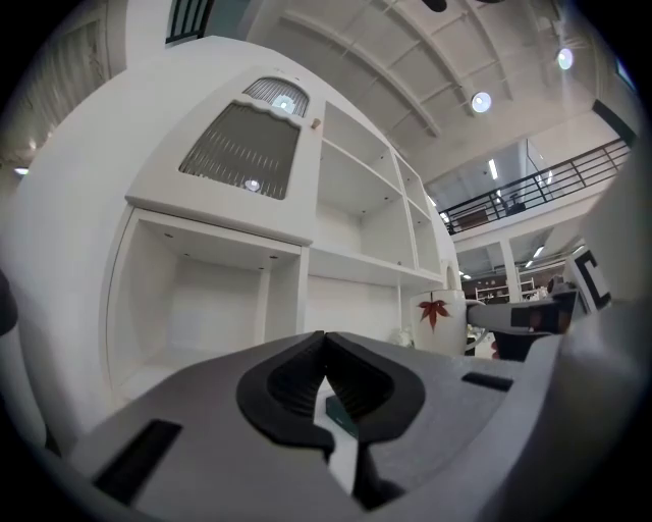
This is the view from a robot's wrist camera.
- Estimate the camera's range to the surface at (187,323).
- Approx. 302 millimeters.
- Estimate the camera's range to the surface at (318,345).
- Approx. 96 millimeters.
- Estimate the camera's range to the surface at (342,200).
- Approx. 623 millimeters.
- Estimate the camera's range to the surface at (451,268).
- Approx. 1418 millimeters.
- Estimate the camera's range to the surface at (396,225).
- Approx. 567 millimeters.
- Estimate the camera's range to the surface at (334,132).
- Approx. 598 millimeters.
